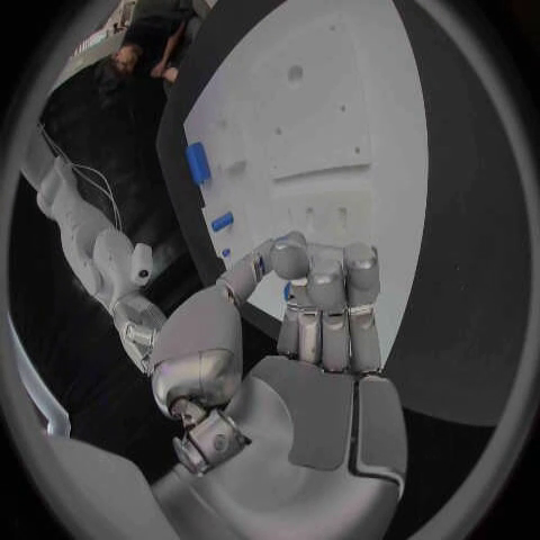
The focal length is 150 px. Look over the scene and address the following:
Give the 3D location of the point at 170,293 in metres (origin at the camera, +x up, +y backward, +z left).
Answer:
(-0.143, -0.937, 0.741)

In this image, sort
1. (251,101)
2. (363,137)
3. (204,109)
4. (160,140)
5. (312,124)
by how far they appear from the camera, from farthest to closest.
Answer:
1. (160,140)
2. (204,109)
3. (251,101)
4. (312,124)
5. (363,137)

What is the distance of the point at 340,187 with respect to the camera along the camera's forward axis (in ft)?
0.423

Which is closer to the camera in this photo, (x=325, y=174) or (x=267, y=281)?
(x=325, y=174)

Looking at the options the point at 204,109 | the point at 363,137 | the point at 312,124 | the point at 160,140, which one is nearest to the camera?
the point at 363,137

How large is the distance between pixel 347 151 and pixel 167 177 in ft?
1.976

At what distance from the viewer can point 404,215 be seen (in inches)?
3.90

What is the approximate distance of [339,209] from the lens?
133 millimetres

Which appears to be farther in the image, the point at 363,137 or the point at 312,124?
the point at 312,124

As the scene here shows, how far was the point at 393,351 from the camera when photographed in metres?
0.161

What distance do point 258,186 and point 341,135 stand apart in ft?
0.401

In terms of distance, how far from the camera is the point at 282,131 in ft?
0.430

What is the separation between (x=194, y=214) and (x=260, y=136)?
1.057 ft

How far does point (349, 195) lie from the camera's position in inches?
4.73

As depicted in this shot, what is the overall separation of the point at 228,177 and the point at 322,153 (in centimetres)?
16.2

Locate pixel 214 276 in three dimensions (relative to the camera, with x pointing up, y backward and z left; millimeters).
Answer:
(-21, -498, 203)

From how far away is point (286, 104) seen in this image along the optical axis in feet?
0.377

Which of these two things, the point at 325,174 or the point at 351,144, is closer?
the point at 351,144

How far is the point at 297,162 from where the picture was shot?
0.138 m

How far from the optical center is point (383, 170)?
0.097 meters

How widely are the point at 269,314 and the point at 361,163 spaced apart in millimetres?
299

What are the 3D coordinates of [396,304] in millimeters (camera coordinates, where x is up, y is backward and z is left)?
(-32, -134, -139)

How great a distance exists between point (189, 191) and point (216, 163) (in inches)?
7.10
